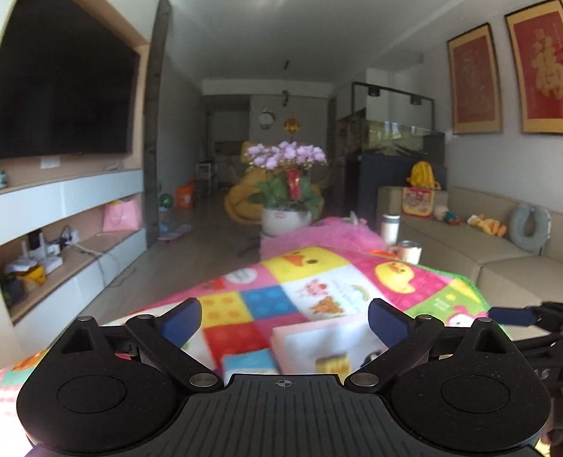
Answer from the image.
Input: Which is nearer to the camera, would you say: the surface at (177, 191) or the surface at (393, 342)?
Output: surface at (393, 342)
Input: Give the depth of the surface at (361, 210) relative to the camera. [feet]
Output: 7.6
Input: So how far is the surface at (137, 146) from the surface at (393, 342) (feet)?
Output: 8.1
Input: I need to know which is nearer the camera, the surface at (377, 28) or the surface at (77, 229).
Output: surface at (77, 229)
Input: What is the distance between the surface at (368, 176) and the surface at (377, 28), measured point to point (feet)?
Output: 6.8
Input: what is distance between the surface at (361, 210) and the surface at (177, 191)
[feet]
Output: 9.8
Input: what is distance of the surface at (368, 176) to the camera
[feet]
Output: 7.4
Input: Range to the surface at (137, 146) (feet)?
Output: 6.8
